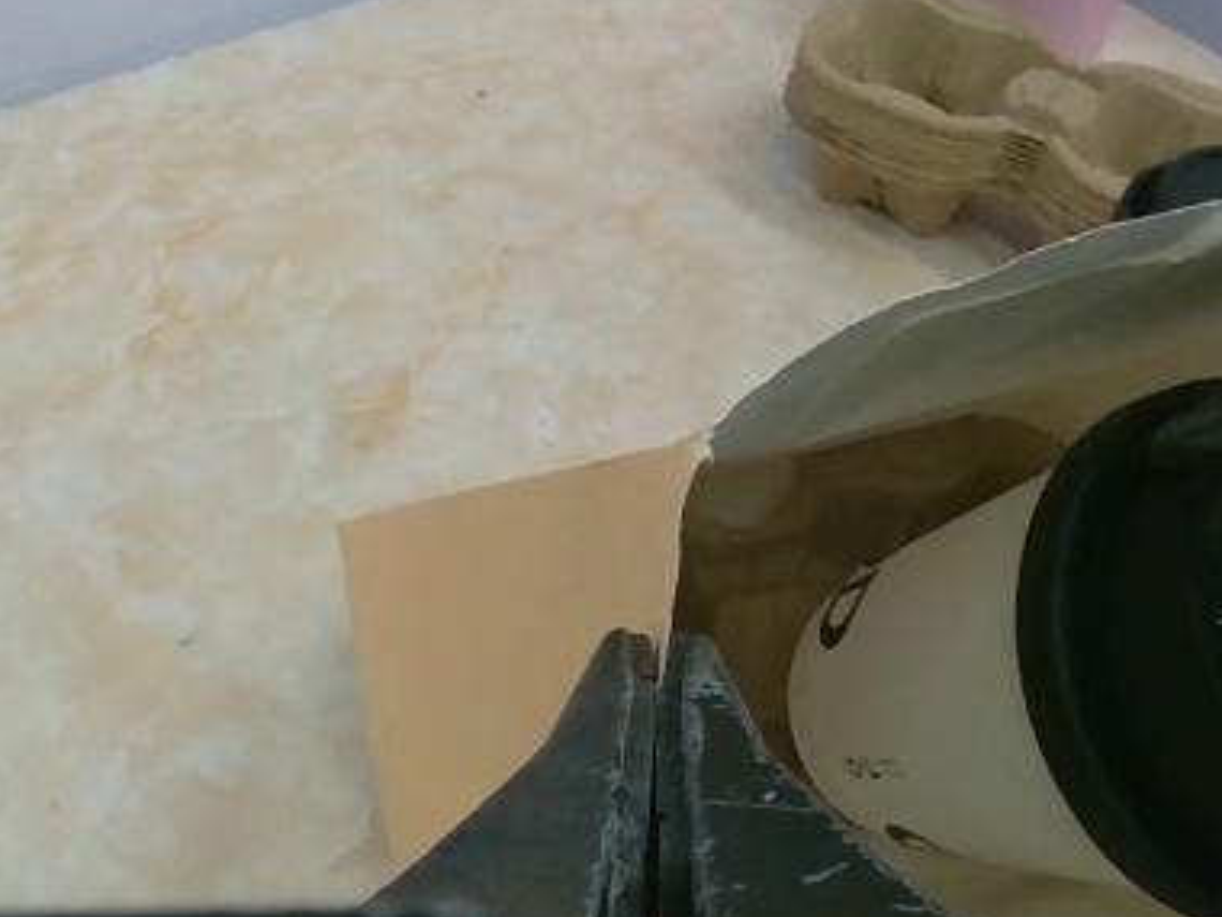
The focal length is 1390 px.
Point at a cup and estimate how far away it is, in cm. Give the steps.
Pixel: (1152, 690)
Edges: (1099, 878), (1207, 464)
Size in pixels = √((1207 - 1099)² + (878 - 464)²) = 428 px
Physical size ≈ 6.5 cm
Depth = focal length · physical size / size in pixels = 1390 · 6.5 / 428 = 21.1 cm
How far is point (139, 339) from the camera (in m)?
0.522
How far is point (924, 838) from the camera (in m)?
0.260
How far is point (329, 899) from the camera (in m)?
0.382
